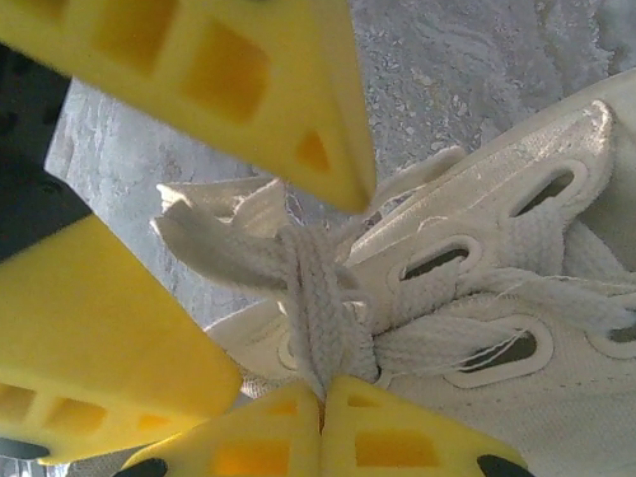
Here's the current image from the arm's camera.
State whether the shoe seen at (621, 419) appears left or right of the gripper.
It's right for the shoe seen at (621, 419).

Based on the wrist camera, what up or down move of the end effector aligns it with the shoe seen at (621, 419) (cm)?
Estimate: 0.4 centimeters down.

